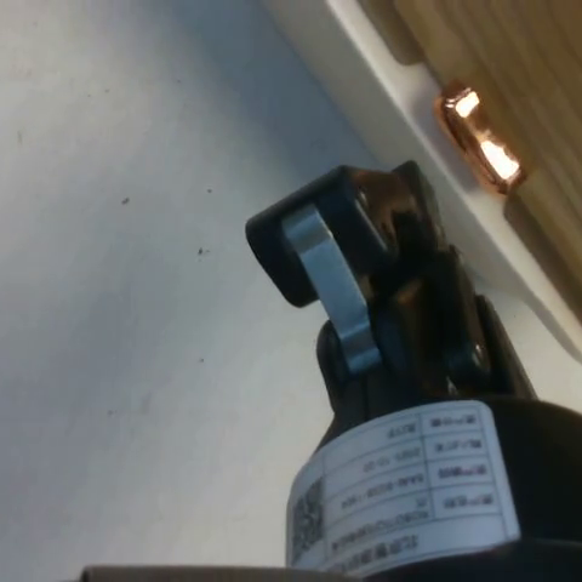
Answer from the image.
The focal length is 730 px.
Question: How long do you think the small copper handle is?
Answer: 1.6 inches

